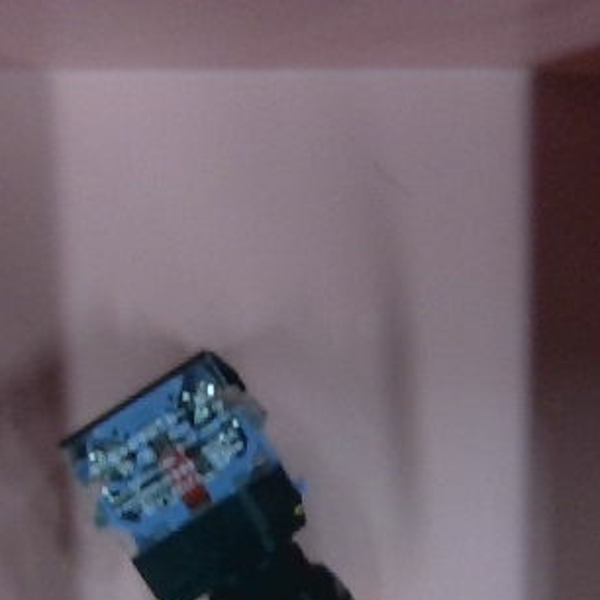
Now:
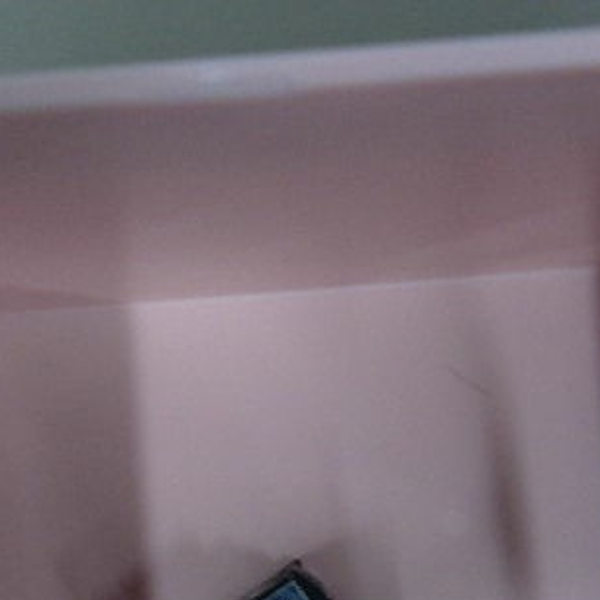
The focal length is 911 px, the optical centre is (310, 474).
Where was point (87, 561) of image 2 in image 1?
[1, 342]
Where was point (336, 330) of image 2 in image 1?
[264, 118]
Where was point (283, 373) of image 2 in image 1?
[208, 159]
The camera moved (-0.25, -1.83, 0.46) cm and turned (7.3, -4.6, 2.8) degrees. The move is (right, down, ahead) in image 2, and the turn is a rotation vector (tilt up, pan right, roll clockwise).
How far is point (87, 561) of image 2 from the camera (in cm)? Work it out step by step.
Same point in image 1: (1, 342)
Lens distortion: small
Corrected for the turn = (1, 342) rotated by (-7.3, 4.6, -2.8) degrees = (80, 474)
Parallax in y = 474 - 561 = -87 px
Pixels from centre = 474 - 474 = 0 px
Depth = (focal length * move down - pixels from centre * move ahead) / parallax = (911 * (-1.83) - 0 * 0.46) / (-87) = (-1667.13 - 0) / (-87) = -1667.13 / (-87) = 19.2 cm
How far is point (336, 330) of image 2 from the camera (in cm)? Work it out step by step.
Same point in image 1: (264, 118)
Lens distortion: small
Corrected for the turn = (264, 118) rotated by (-7.3, 4.6, -2.8) degrees = (324, 247)
Parallax in y = 247 - 330 = -83 px
Pixels from centre = 247 - 474 = -227 px
Depth = (focal length * move down - pixels from centre * move ahead) / parallax = (911 * (-1.83) - (-227) * 0.46) / (-83) = (-1667.13 - (-104.42)) / (-83) = -1562.71 / (-83) = 18.8 cm
